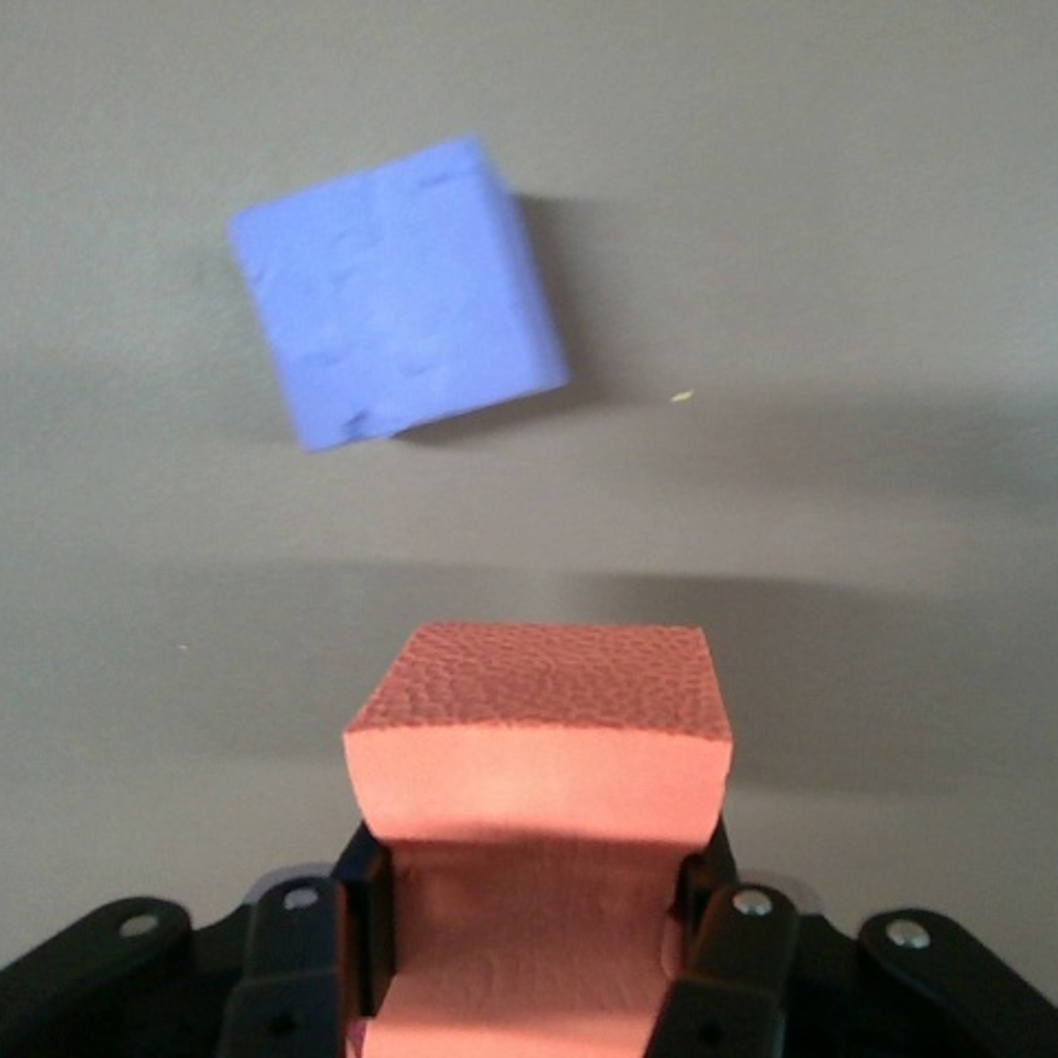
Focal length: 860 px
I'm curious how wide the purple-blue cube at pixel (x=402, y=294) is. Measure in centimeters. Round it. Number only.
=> 7
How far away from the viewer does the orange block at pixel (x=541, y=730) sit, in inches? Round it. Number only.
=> 5
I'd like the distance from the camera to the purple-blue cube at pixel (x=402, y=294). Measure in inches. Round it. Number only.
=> 8
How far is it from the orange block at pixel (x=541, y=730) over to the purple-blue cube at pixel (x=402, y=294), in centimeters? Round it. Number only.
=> 11
